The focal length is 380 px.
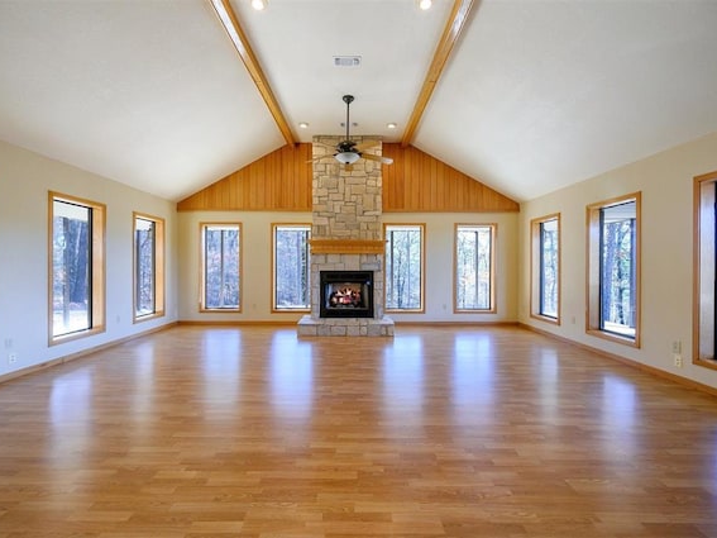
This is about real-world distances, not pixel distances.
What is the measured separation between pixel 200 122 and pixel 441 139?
4.13m

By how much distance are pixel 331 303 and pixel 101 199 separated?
4.12 m

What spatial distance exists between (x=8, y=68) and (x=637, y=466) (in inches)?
225

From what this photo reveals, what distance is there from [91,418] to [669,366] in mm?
5778

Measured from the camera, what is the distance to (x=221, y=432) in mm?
2784

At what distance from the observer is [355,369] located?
4.58m

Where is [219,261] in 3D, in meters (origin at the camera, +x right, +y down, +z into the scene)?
(-3.05, -0.17, 8.23)

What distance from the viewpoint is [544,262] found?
751cm

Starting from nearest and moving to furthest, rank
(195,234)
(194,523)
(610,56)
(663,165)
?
(194,523)
(610,56)
(663,165)
(195,234)

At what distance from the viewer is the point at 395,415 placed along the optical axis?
3119 mm

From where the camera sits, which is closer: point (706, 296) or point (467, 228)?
point (706, 296)

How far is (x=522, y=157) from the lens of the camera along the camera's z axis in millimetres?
6197

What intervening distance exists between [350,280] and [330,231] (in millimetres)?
1025

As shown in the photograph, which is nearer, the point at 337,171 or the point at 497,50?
the point at 497,50

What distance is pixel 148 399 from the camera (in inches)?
137

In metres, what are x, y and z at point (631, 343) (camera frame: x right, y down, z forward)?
(3.49, 0.95, 4.90)

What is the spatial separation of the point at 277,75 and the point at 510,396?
4835 mm

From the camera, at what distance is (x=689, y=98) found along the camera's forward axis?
355cm

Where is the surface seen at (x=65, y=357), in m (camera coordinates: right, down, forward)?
(-3.85, 1.16, 4.89)

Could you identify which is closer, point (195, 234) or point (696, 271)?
point (696, 271)

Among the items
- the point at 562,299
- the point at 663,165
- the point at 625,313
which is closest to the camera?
the point at 663,165

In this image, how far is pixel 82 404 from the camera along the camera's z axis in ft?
11.0

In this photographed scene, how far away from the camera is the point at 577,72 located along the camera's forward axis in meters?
3.90
